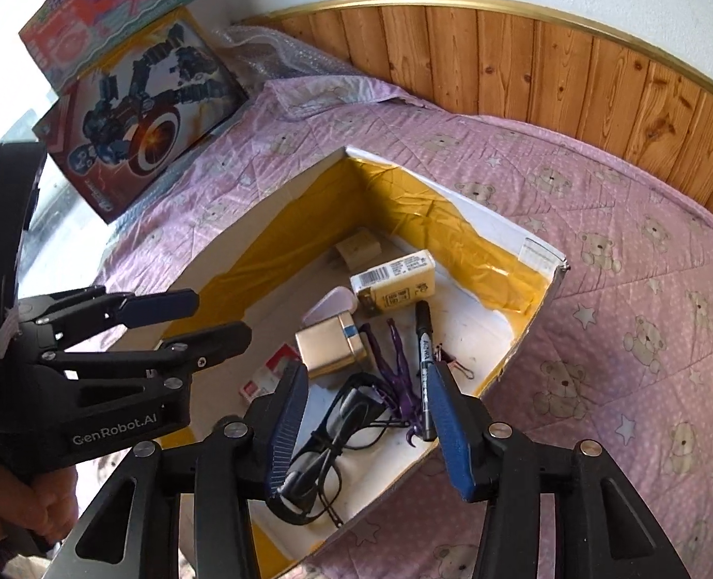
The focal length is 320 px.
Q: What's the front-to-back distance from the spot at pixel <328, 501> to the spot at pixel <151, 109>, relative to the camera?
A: 27.6 centimetres.
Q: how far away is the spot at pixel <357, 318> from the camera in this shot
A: 30.2 centimetres.
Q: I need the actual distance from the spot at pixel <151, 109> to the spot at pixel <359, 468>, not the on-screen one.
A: 75.0 centimetres.
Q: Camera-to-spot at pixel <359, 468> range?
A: 24.1 centimetres.
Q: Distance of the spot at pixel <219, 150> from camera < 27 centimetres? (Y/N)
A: N.
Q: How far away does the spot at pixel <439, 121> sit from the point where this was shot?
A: 49.4 centimetres.
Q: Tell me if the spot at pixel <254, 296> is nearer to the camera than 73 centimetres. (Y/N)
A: Y.
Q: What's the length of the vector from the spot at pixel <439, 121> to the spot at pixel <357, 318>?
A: 40.5 centimetres.
